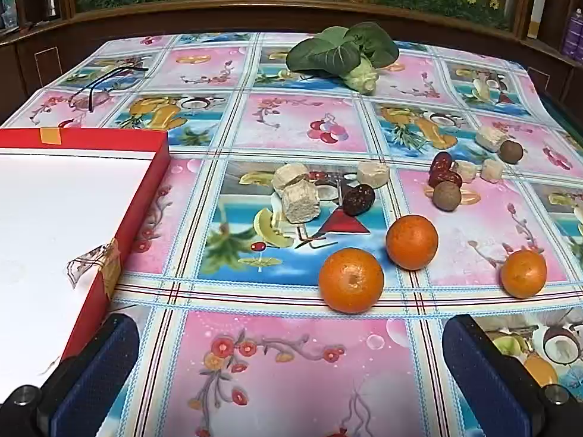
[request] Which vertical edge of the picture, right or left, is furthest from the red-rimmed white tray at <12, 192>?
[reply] right
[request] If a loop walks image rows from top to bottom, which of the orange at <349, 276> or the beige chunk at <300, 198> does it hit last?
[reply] the orange
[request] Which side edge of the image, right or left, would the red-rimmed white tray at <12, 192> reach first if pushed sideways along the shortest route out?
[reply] left
